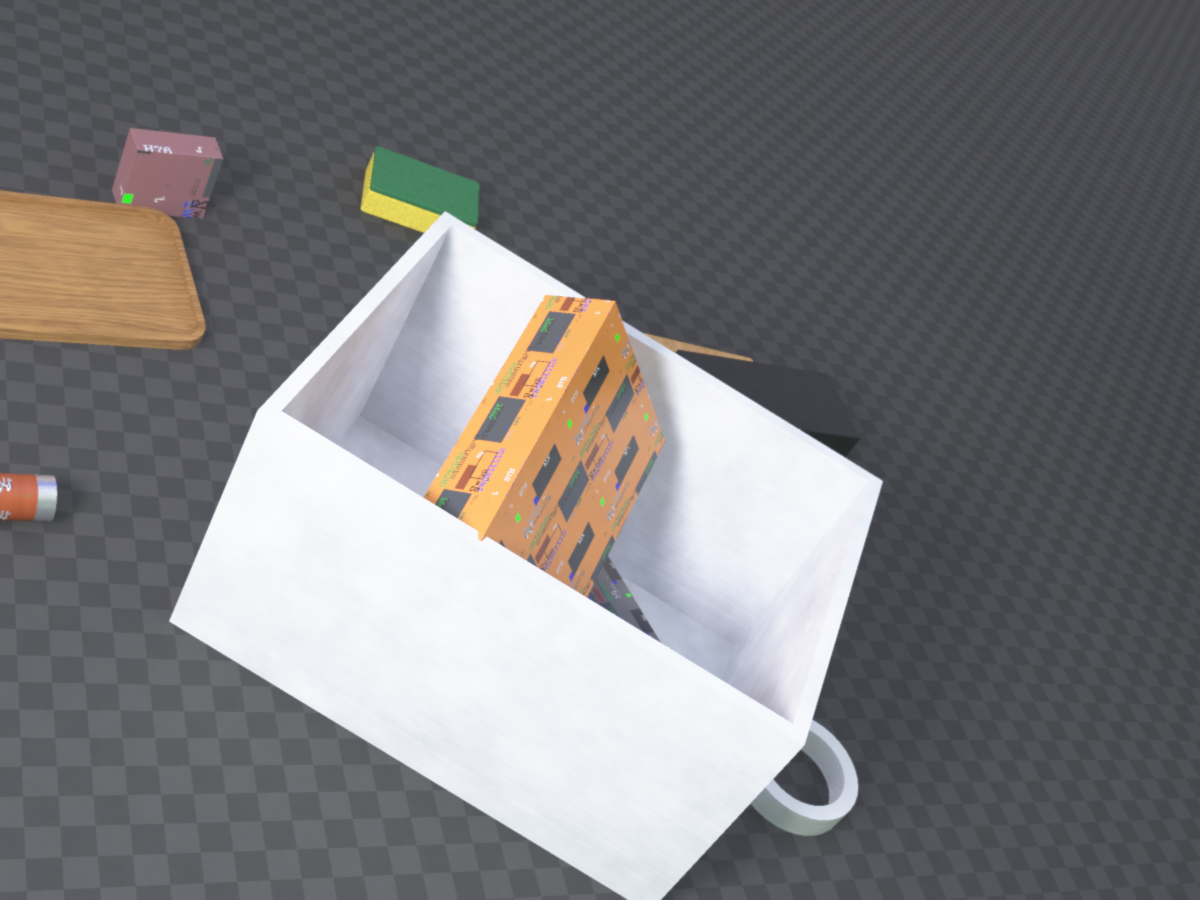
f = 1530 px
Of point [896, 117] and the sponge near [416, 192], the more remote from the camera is point [896, 117].
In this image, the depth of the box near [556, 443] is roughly 103 cm.
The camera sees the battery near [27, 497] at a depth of 107 cm.
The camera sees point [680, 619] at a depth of 131 cm.
